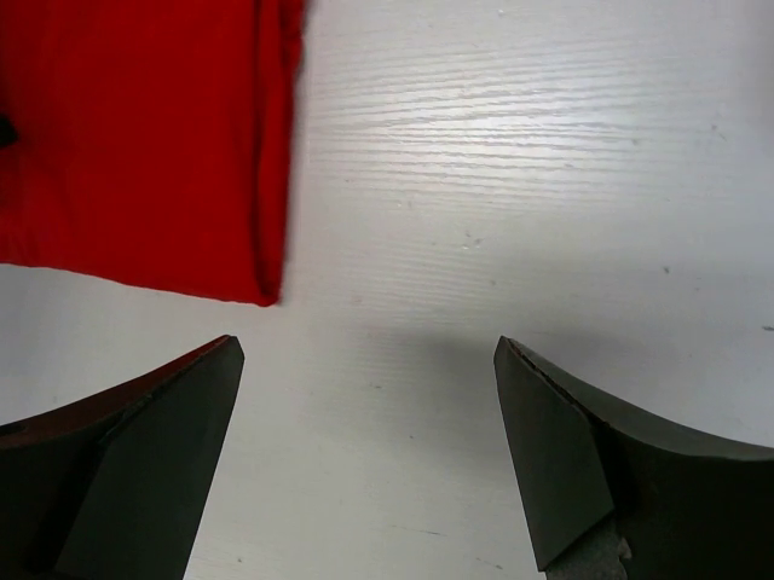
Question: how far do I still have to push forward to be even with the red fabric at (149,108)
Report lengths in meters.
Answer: 0.182

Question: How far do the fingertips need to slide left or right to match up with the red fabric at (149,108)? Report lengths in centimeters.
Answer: 13.7 left

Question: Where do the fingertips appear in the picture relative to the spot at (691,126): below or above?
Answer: below

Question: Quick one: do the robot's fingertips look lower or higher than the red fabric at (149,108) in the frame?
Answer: lower

